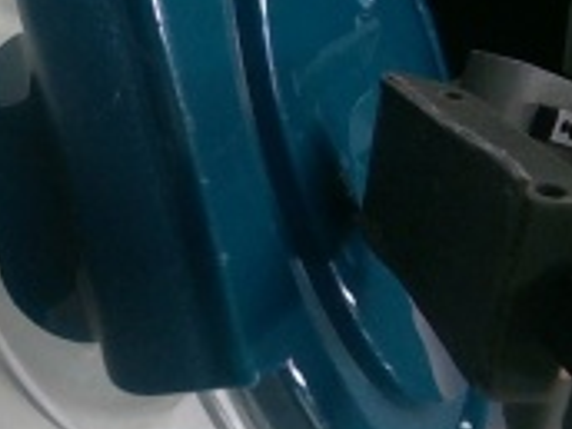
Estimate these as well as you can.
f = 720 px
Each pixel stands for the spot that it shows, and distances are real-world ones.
(1) What distance is there between pixel column 71, row 114 and pixel column 307, row 154? A rough figure will do. Tell me briefly.
Solution: Roughly 0.04 metres.
(2) What distance is there between pixel column 214, row 11 and pixel column 307, row 244? A rough figure will do. Tell me briefly.
Solution: Roughly 0.03 metres.
(3) What distance is there between pixel column 450, row 290 and pixel column 154, row 11? A rough figure will do. Tell me briefly.
Solution: Roughly 0.05 metres.
(4) depth of pixel column 307, row 244
A rough figure will do. Tell me briefly.
Solution: Its depth is about 0.10 metres.
